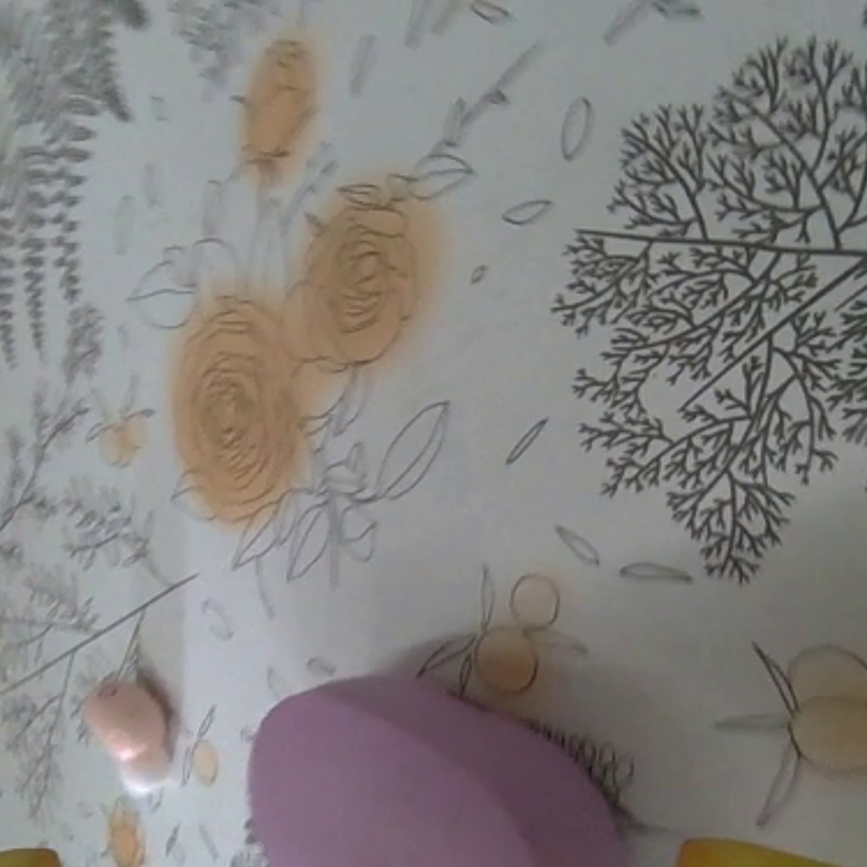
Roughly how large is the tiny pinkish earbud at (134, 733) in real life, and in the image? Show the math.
True size ~ 2.7 cm
Edge pixels: (104, 683), (165, 782)
Size in pixels = sqrt((165 - 104)**2 + (782 - 683)**2) = 116 px
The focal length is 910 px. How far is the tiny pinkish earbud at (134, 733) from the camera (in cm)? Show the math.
Distance from the camera = focal length * true size / size in pixels = 910 * 2.7 / 116 = 21.2 cm
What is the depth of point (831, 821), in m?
0.106
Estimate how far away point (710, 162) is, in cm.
10.8
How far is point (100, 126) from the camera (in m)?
0.206
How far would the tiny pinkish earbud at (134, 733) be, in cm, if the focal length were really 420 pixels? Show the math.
Distance from the camera = focal length * true size / size in pixels = 420 * 2.7 / 116 = 9.8 cm
